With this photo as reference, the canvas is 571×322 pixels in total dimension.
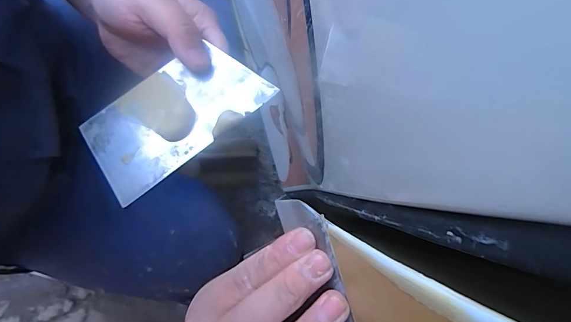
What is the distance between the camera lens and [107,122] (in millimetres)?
264

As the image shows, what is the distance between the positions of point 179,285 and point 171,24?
1.409 feet

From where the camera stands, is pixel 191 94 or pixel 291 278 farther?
pixel 191 94

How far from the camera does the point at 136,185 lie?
0.25m

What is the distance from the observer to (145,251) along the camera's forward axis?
1.712ft

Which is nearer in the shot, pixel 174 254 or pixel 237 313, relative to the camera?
pixel 237 313

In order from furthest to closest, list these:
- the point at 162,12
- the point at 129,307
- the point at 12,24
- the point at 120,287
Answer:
the point at 129,307
the point at 120,287
the point at 12,24
the point at 162,12

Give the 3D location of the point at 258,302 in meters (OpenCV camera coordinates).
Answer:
(-0.014, 0.070, 0.186)

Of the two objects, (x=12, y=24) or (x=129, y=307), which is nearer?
(x=12, y=24)

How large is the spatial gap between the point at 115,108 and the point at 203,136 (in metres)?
0.07

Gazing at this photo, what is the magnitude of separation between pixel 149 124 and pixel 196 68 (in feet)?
0.17

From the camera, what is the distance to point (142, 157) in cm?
25.3

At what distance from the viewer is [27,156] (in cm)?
35.1

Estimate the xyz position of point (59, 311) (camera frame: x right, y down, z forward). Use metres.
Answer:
(-0.504, 0.331, 0.826)

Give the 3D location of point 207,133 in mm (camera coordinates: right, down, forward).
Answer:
(-54, -19, 250)

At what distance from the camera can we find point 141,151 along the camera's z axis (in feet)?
0.83

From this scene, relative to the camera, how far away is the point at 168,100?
0.26 meters

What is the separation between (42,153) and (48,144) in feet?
0.04

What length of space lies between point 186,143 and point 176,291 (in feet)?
1.28

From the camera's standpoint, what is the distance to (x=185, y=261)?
1.816ft

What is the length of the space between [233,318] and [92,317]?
0.80 m

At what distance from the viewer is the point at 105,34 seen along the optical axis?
29.5cm

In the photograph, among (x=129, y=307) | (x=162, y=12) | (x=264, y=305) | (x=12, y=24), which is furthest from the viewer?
(x=129, y=307)
